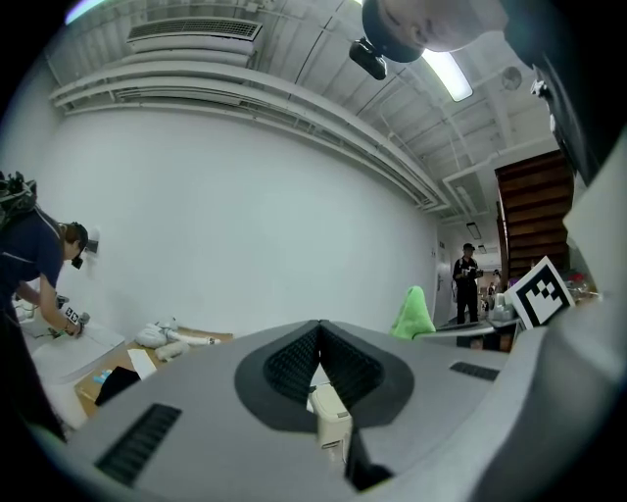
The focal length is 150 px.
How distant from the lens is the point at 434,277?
2.31m

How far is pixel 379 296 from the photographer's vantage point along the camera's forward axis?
159.9 cm

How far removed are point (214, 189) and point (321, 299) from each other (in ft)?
4.32

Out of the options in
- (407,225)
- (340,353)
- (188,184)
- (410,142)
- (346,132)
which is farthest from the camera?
(407,225)

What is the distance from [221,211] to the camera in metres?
1.03

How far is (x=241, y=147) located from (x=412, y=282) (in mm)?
2723

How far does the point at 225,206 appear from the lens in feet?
3.44

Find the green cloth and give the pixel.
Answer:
(414, 315)

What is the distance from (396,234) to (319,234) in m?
1.21

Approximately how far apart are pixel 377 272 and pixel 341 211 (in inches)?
32.10

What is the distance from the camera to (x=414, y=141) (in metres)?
1.48

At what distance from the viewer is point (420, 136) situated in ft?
4.53

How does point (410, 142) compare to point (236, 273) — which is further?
point (410, 142)

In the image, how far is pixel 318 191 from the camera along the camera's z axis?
4.729 ft

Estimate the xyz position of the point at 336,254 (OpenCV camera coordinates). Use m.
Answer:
(0.205, 0.048, 1.422)

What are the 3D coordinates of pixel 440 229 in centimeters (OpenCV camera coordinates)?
(283.9, -44.6, 276.1)

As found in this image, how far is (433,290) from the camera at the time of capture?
224.5 centimetres

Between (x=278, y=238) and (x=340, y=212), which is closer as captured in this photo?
(x=278, y=238)
